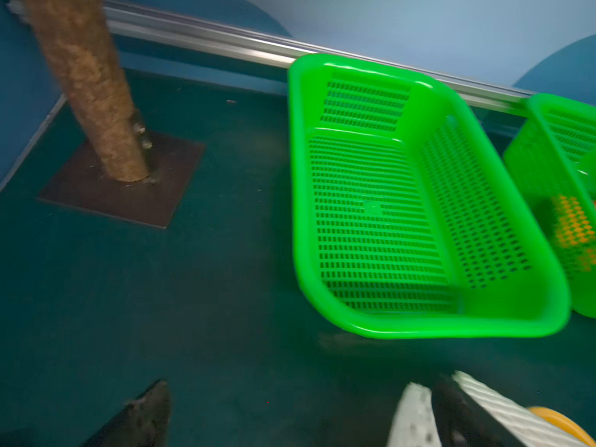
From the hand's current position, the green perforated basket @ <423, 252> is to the right.
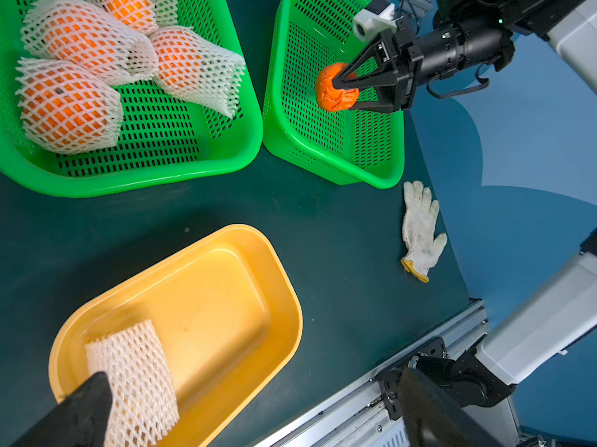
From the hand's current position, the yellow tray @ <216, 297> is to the left.
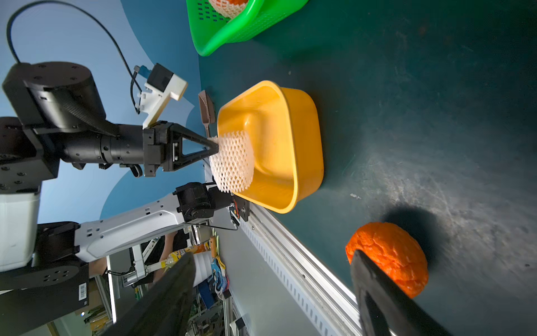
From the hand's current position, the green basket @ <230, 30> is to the left.
